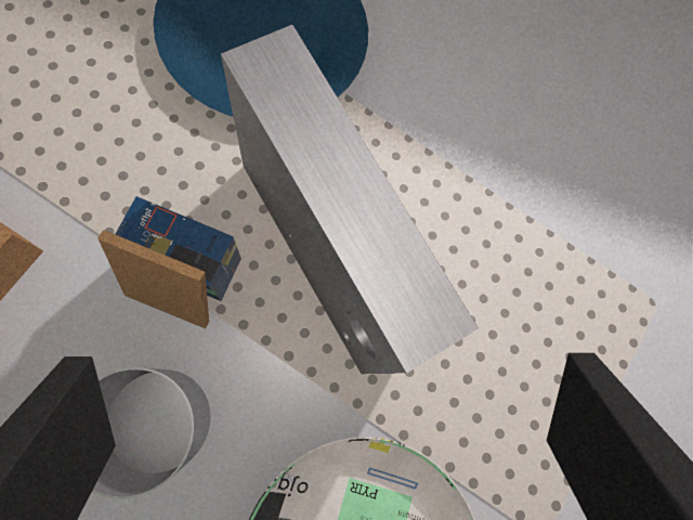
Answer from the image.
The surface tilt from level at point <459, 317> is 0 degrees.
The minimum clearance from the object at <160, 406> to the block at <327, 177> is 11.3 cm.
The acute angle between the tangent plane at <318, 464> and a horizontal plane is 35 degrees.
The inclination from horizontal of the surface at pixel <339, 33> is 18 degrees.
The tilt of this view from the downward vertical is 15 degrees.
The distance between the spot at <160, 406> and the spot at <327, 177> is 22.9 cm.
